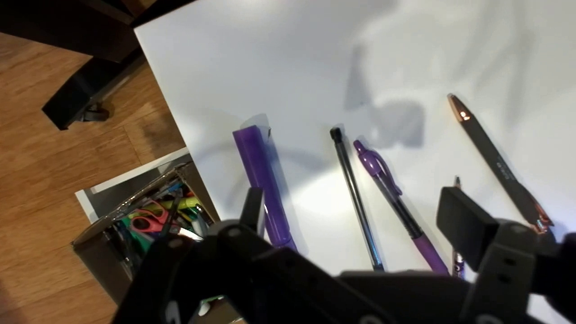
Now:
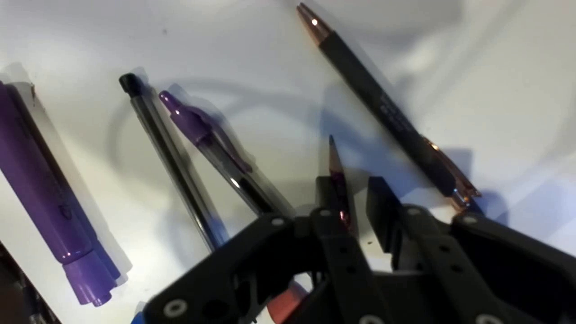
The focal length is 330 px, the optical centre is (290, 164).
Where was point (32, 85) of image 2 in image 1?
[270, 128]
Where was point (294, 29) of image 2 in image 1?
[445, 108]
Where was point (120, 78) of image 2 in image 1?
[331, 130]
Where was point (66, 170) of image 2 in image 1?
[279, 184]
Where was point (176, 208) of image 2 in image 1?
[346, 215]
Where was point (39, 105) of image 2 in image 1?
[271, 142]
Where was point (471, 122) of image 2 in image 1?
[552, 176]
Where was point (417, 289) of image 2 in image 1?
on the gripper
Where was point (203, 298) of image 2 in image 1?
on the gripper
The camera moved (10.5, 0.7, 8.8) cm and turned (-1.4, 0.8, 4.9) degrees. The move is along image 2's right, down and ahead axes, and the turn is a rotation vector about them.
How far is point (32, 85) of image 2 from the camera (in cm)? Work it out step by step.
Match in image 1: (270, 128)
Lens distortion: small
Corrected for the turn = (270, 128) rotated by (1.4, -0.8, -4.9) degrees = (262, 122)
Shift in x = 262 − 32 = 230 px
Pixels from centre = 262 − 290 = -28 px
Depth = (focal length × move right − pixels from centre × move ahead) ÷ shift = (330 × 10.5 − (-28) × 8.8) ÷ 230 = (3465 − (-246.4)) ÷ 230 = 3711.4 ÷ 230 = 16.1 cm
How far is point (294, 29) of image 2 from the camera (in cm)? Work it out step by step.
Match in image 1: (445, 108)
Lens distortion: small
Corrected for the turn = (445, 108) rotated by (1.4, -0.8, -4.9) degrees = (434, 87)
Shift in x = 434 − 294 = 140 px
Pixels from centre = 434 − 290 = 144 px
Depth = (focal length × move right − pixels from centre × move ahead) ÷ shift = (330 × 10.5 − 144 × 8.8) ÷ 140 = (3465 − 1267.2) ÷ 140 = 2197.8 ÷ 140 = 15.7 cm
